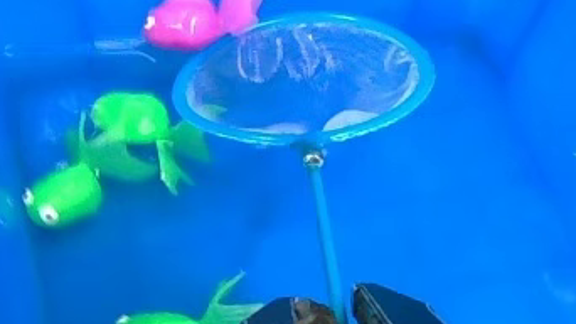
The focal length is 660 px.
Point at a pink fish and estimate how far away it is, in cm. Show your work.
Location: (186, 22)
Endpoints: (143, 31), (258, 6)
Span in the image = sqrt((258 - 143)^2 + (31 - 6)^2) = 118 px
Physical span ≈ 4.0 cm
Distance = focal length * physical span / span in the image = 660 * 4.0 / 118 = 22.4 cm
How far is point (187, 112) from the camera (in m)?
0.185
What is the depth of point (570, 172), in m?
0.231
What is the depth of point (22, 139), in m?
0.211
